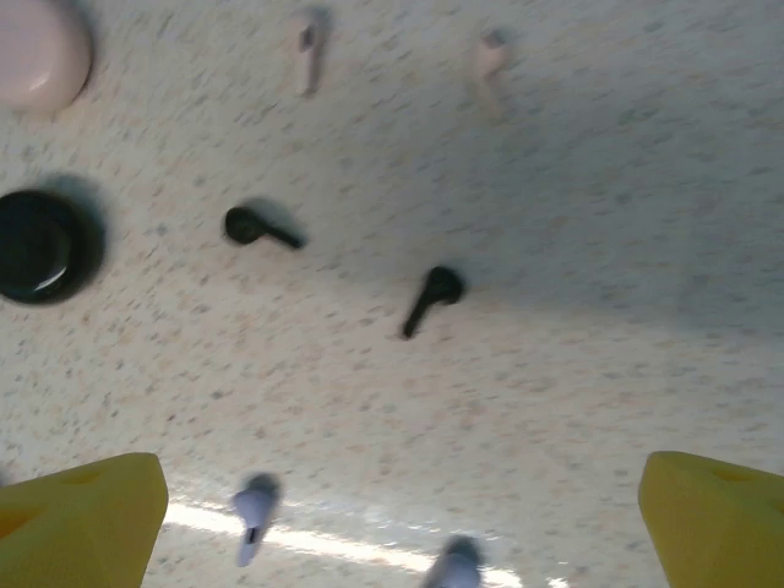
Keeping the pink earbuds at [310, 43] visible while masking the black earbuds at [429, 298], from which side of the image should a card slide in: right or left?
1: left
2: right
2
Which direction, left or right, is a sideways-moving arm going if it passes over the black earbuds at [429, 298] before the pink earbuds at [310, 43]?
1: left
2: right
1
